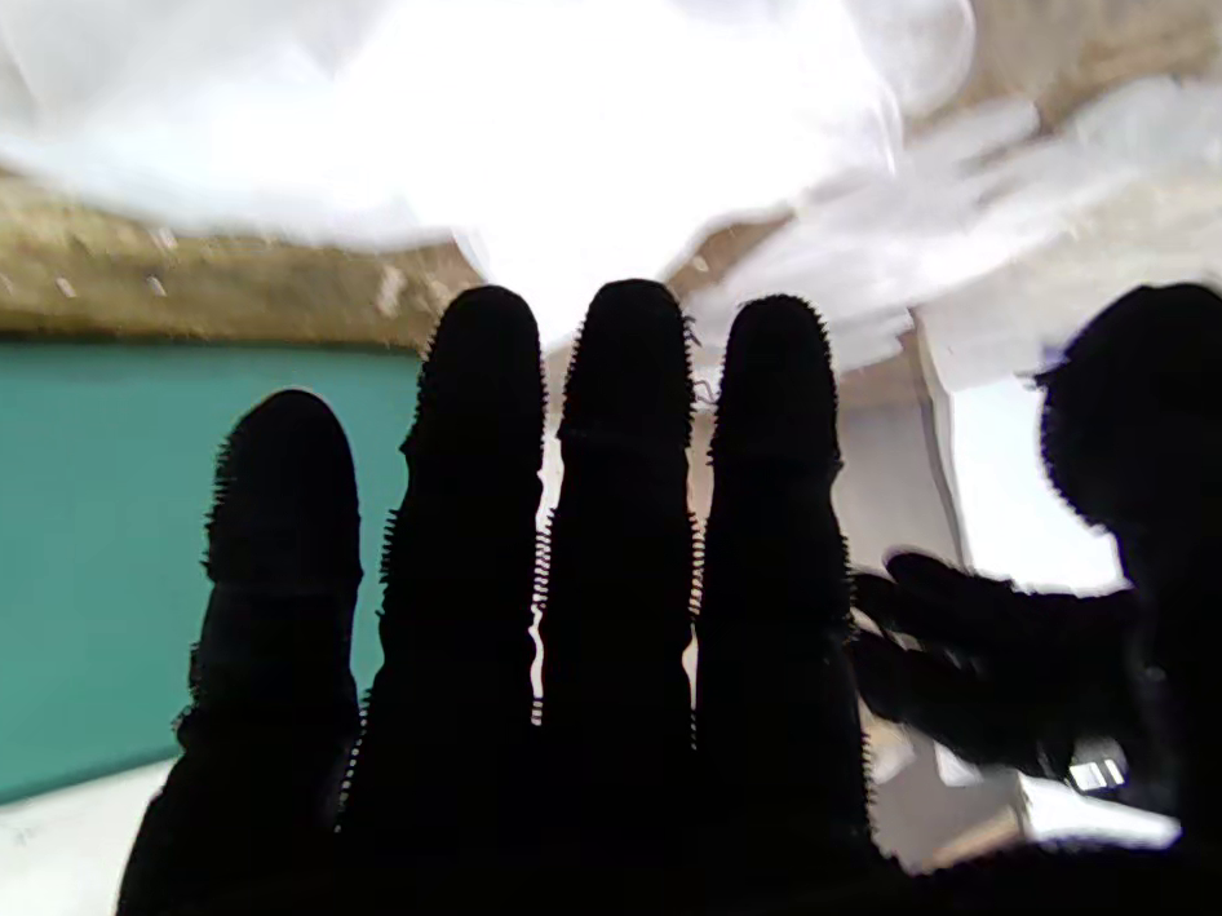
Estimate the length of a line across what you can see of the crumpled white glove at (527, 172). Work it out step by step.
Real size ≈ 21.2 cm
Opposite edges: (18, 172), (842, 172)
Size in pixels = 842 − 18 = 824 px
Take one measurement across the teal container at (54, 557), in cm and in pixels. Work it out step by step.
Real size ≈ 14.2 cm
Opposite edges: (107, 345), (107, 773)
Size in pixels = 773 − 345 = 428 px
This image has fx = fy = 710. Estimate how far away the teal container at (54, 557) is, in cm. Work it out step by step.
Depth = focal length × real size / size in pixels = 710 × 14.2 / 428 = 23.6 cm
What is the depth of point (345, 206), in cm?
18.8
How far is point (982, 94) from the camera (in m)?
0.185
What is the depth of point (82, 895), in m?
0.507
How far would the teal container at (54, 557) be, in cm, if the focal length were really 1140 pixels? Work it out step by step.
Depth = focal length × real size / size in pixels = 1140 × 14.2 / 428 = 37.8 cm
